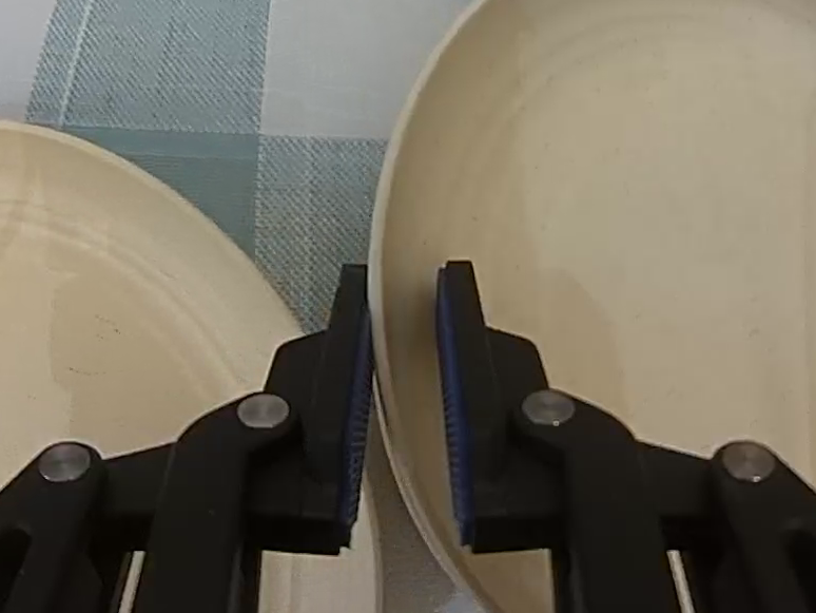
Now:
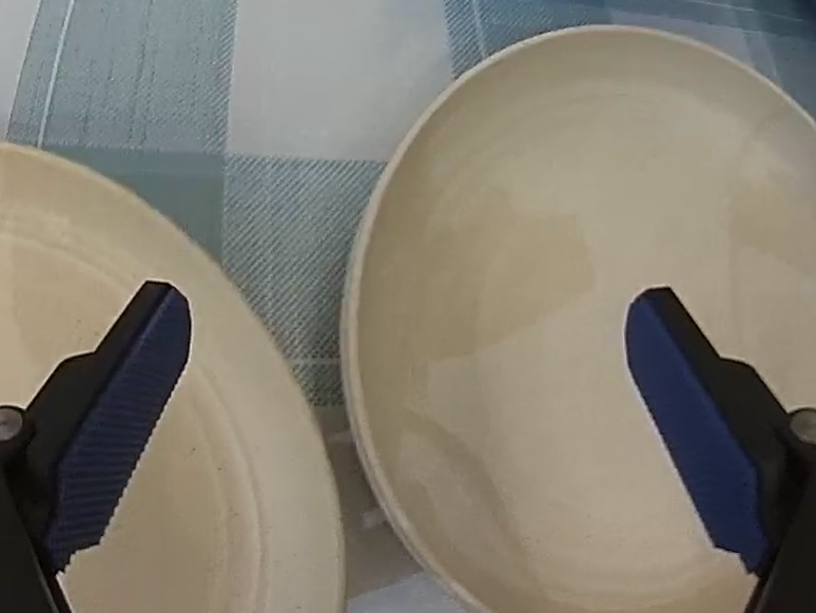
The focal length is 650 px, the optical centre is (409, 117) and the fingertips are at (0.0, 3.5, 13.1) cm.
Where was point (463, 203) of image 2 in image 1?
[509, 145]
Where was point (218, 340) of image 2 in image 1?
[248, 335]
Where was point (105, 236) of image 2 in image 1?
[126, 224]
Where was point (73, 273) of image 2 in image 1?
[92, 263]
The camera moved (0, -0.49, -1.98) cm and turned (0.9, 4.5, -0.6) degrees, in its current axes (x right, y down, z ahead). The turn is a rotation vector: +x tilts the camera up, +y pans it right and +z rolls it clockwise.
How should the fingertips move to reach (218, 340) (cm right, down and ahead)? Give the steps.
Same point in image 1: (248, 335)
Lens distortion: too large to triangulate
Estimated depth ≈ 17.2 cm
Right of the camera ≈ -5.5 cm
Down from the camera ≈ 6.4 cm
Offset = (right, down, depth) - fingertips = (-5.5, 6.4, 17.2) - (0.0, 3.5, 13.1) = (-5.5, 2.9, 4.1) cm
Between the fingers? no
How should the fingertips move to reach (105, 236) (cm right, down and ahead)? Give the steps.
Same point in image 1: (126, 224)
Lens distortion: too large to triangulate
Estimated depth ≈ 18.2 cm
Right of the camera ≈ -9.4 cm
Down from the camera ≈ 3.7 cm
Offset = (right, down, depth) - fingertips = (-9.4, 3.7, 18.2) - (0.0, 3.5, 13.1) = (-9.4, 0.2, 5.1) cm
Between the fingers? no
